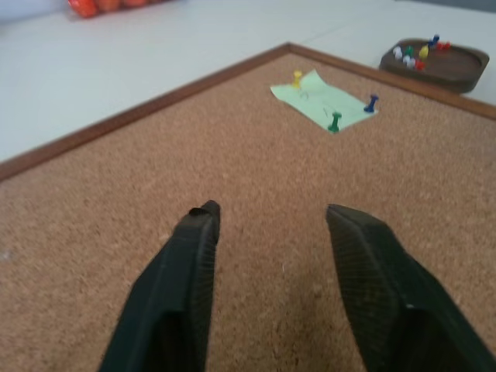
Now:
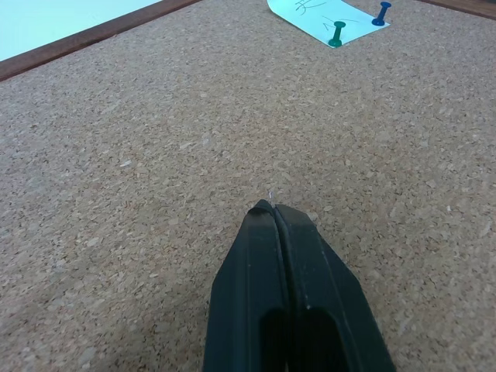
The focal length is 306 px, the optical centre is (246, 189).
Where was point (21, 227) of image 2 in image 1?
[81, 292]
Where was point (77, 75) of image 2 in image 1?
[118, 153]
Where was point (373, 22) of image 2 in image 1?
[365, 109]
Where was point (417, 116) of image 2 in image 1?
[401, 199]
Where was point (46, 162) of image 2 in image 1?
[98, 234]
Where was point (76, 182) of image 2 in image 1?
[124, 253]
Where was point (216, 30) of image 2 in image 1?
[233, 114]
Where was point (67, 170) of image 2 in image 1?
[116, 242]
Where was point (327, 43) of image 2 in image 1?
[327, 128]
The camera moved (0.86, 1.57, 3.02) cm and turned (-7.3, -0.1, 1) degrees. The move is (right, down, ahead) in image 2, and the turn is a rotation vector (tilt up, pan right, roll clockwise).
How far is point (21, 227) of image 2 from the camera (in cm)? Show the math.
Same point in image 1: (81, 292)
Lens distortion: small
Without the rotation = (81, 292) rotated by (7.3, 0.1, -1) degrees = (89, 253)
Shift in x = 89 - 21 = 68 px
Pixels from centre = 89 - 246 = -157 px
Depth = (focal length * move right - pixels from centre * move ahead) / shift = (306 * 0.86 - (-157) * 3.02) / 68 = (263.16 - (-474.14)) / 68 = 737.3 / 68 = 10.8 cm
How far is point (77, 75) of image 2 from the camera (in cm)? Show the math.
Same point in image 1: (118, 153)
Lens distortion: small
Without the rotation = (118, 153) rotated by (7.3, 0.1, -1) degrees = (115, 115)
Shift in y = 115 - 75 = 40 px
Pixels from centre = 115 - 189 = -74 px
Depth = (focal length * move down - pixels from centre * move ahead) / shift = (306 * 1.57 - (-74) * 3.02) / 40 = (480.42 - (-223.48)) / 40 = 703.9 / 40 = 17.6 cm
